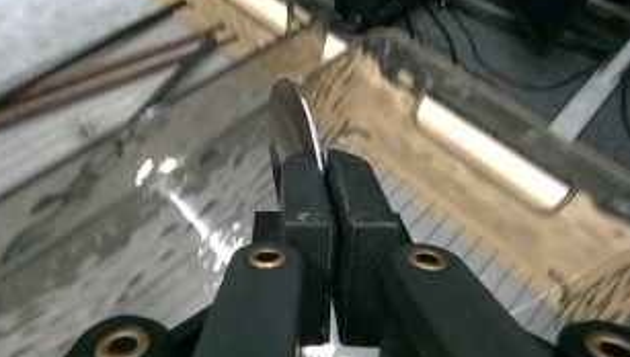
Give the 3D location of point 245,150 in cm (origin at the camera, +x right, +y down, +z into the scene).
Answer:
(-3.2, -1.3, 20.0)

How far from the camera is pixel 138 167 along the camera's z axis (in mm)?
189

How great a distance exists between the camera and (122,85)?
0.926 ft

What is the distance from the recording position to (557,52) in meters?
1.442

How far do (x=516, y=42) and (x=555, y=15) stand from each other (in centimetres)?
24.6

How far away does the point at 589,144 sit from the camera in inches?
48.61

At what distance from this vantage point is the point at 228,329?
55mm

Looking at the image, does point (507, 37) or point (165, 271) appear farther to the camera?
point (507, 37)

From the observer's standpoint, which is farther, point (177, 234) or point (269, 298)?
point (177, 234)

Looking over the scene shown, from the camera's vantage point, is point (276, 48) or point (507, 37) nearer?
point (276, 48)

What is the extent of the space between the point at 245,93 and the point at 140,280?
103 millimetres

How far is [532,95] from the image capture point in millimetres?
1323

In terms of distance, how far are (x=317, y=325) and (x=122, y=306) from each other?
0.531ft

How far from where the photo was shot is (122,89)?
280mm

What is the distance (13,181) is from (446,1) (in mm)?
1510

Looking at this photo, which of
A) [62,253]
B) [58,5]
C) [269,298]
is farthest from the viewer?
[58,5]

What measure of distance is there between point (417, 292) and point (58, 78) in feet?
0.948

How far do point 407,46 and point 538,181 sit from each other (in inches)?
3.53

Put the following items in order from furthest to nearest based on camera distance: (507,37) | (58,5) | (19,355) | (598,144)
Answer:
(507,37), (598,144), (58,5), (19,355)

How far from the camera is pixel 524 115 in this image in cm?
20.7

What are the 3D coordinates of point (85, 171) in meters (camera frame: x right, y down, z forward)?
(-0.090, -0.003, 0.168)

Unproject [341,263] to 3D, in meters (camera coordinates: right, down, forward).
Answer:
(0.004, 0.015, 0.079)

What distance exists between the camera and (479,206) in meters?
0.248
